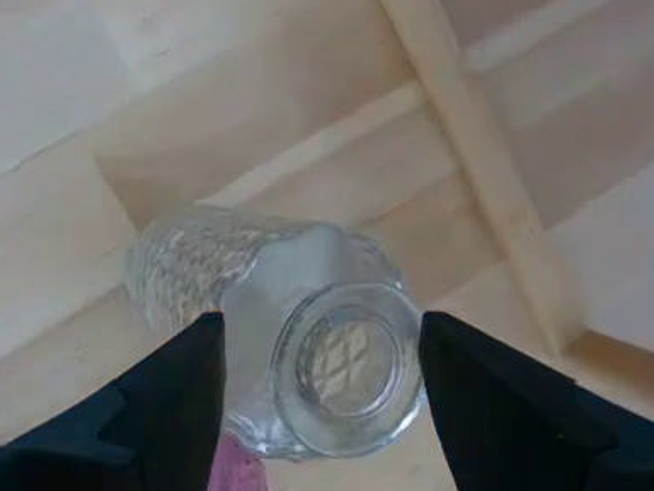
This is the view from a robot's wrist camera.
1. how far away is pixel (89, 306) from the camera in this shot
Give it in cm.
Approximately 21.0 cm
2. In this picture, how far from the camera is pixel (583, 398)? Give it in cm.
Approximately 7.5 cm
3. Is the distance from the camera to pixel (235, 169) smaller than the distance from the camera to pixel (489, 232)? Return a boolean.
True
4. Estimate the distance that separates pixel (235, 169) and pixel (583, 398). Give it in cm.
Approximately 16.5 cm
